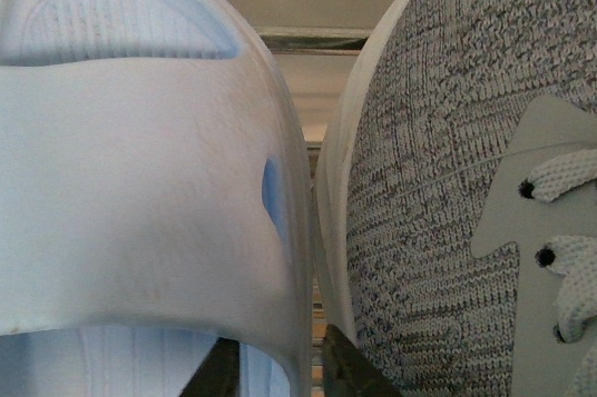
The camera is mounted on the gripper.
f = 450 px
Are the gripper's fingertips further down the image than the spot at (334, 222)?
Yes
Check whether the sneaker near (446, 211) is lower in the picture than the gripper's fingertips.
No
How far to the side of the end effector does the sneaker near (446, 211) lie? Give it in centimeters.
Right 4cm
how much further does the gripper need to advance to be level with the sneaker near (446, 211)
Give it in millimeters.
13mm
